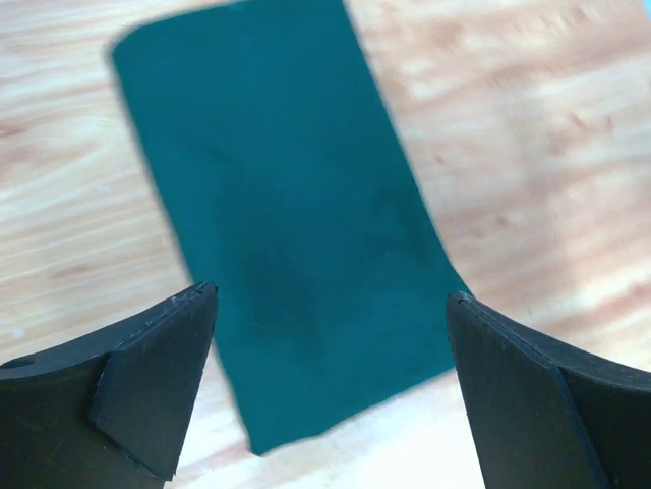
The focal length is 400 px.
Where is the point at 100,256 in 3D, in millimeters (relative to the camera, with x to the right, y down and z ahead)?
(-185, 6, 314)

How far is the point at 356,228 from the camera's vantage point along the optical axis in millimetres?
298

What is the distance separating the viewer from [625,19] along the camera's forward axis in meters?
0.44

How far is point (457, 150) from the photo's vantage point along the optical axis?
0.38 metres

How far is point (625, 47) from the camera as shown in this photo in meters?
0.43

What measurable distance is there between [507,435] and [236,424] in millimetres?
264

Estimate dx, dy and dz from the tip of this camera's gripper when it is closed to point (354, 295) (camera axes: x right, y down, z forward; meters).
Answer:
(0.017, 0.016, 0.138)

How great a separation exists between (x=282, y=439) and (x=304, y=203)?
0.545 feet

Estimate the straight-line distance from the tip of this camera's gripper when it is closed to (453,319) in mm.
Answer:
45

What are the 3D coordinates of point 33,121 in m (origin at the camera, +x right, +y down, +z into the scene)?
(-0.243, -0.103, 0.319)

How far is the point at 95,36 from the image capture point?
337 millimetres

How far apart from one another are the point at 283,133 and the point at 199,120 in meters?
0.06

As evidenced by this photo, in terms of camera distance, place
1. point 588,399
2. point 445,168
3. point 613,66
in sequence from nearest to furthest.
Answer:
point 588,399 < point 445,168 < point 613,66

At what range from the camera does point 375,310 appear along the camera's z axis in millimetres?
287

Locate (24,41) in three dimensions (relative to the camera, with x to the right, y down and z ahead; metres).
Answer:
(-0.255, -0.172, 0.327)

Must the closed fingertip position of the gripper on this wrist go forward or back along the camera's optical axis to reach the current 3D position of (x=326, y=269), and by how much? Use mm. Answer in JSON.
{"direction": "forward", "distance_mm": 140}

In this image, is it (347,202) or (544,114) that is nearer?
(347,202)

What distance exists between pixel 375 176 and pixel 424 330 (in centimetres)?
12.0

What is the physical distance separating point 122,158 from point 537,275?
15.24 inches

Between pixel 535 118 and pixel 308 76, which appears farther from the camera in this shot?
pixel 535 118

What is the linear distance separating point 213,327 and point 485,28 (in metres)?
0.42

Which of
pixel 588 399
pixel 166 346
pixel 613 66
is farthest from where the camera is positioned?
pixel 613 66

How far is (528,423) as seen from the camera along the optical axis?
8.6 centimetres

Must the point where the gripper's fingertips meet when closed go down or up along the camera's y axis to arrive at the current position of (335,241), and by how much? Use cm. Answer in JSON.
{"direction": "up", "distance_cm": 2.3}

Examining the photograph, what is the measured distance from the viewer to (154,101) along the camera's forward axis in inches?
11.27

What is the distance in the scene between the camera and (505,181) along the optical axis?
38.5 cm

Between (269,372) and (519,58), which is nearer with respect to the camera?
(269,372)
